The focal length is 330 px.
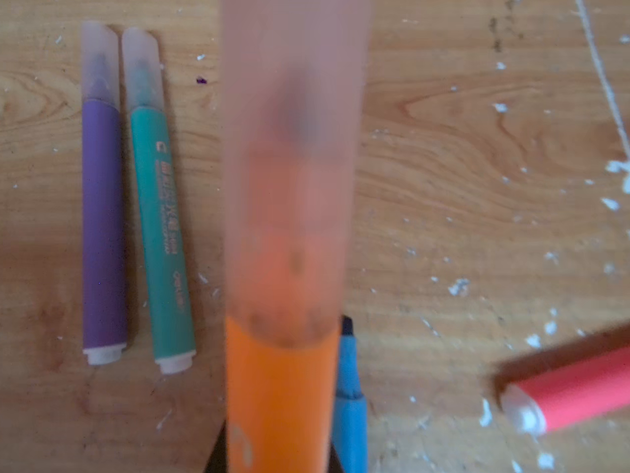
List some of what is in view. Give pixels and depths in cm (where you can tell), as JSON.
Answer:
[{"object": "orange pen", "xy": [276, 415]}, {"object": "blue pen", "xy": [350, 404], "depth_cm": 11.8}, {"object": "green pen", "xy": [162, 239], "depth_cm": 12.3}, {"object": "frosted cap", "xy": [296, 130]}]

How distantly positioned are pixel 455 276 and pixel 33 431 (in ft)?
0.580

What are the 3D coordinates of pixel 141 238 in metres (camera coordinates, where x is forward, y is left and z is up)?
(0.133, 0.075, -0.001)

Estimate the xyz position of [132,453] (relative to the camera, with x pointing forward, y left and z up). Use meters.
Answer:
(0.119, 0.071, -0.078)

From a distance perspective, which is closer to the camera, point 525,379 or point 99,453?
point 99,453

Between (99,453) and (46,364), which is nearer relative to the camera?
(99,453)

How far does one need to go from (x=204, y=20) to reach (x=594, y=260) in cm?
19.3

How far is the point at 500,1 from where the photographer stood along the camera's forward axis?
16.8 cm

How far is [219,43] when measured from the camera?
152 millimetres

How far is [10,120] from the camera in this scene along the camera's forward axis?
5.34 inches

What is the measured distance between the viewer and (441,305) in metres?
0.141

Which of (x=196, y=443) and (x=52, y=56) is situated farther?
(x=52, y=56)

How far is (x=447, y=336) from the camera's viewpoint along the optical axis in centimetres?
13.9

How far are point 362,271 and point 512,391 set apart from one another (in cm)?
6.4

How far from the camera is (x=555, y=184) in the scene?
0.506 ft

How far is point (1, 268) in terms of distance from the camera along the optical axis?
0.409ft

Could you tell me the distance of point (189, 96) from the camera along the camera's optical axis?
14.6 centimetres
